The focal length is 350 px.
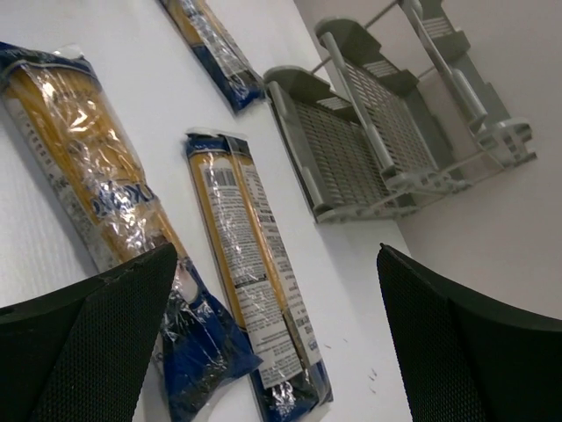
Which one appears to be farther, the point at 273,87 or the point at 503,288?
the point at 503,288

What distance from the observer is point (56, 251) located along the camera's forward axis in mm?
221

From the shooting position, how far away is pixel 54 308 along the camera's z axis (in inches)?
3.13

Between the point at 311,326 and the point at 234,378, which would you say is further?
the point at 311,326

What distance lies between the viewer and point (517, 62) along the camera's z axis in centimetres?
57.9

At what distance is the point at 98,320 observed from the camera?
0.09 m

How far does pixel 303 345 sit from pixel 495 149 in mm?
329

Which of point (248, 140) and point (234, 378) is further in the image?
point (248, 140)

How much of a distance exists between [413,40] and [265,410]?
702 millimetres

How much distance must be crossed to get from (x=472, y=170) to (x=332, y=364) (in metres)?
0.45

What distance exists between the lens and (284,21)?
71.1 centimetres

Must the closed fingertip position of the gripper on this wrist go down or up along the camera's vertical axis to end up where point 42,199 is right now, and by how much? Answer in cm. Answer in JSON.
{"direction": "up", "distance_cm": 2.5}

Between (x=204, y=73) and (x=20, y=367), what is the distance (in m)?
0.41

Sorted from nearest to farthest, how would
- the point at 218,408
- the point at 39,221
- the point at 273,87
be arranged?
1. the point at 39,221
2. the point at 218,408
3. the point at 273,87

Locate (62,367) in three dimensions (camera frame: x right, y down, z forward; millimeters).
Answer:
(-51, 36, 77)

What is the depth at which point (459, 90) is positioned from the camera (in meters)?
0.35

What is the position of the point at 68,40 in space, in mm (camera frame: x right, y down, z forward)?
(-193, -148, 299)

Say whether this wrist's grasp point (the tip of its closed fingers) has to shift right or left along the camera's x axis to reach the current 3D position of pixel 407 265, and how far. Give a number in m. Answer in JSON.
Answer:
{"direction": "right", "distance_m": 0.046}

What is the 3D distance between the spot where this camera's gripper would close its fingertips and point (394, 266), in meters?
0.05

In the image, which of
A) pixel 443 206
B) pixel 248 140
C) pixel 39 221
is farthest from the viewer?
pixel 443 206

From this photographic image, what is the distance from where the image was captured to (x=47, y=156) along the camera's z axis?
22.3 centimetres

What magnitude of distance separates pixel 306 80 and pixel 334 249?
27.5 cm

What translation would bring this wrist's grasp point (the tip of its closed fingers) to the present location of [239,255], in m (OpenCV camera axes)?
(-0.038, 0.023, 0.160)

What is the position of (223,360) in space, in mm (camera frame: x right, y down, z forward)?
(-43, 101, 228)

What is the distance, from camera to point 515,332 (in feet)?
0.19

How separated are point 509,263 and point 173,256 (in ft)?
2.06

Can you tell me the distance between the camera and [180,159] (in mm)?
334
